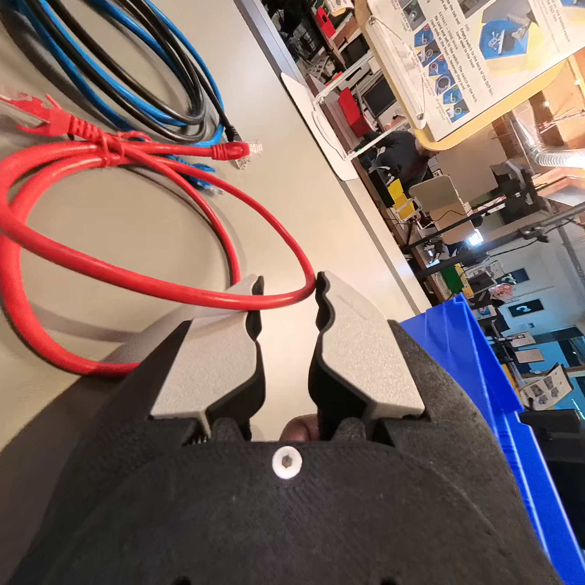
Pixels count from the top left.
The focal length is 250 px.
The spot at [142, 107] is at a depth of 6.2 in.
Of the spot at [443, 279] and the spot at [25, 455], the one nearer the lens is the spot at [25, 455].
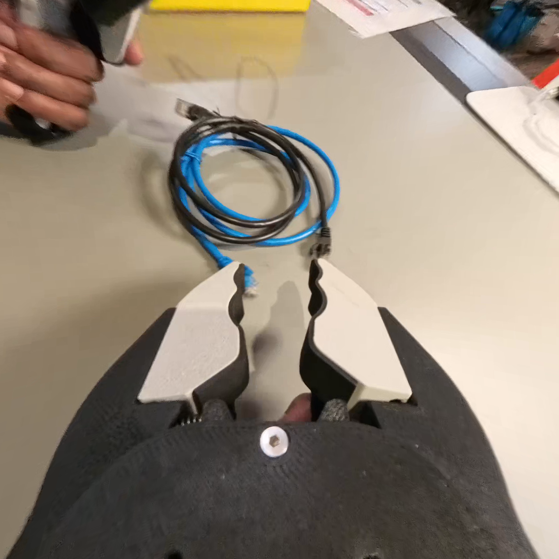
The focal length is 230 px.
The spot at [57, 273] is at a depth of 6.6 in.
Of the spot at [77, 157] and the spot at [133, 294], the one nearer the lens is the spot at [133, 294].
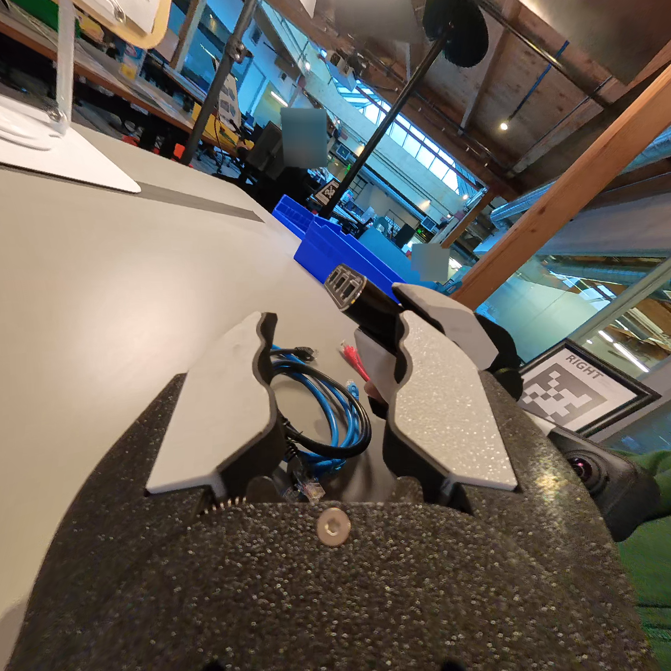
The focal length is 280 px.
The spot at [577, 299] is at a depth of 131.7 in.
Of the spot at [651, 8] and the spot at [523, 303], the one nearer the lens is the spot at [651, 8].
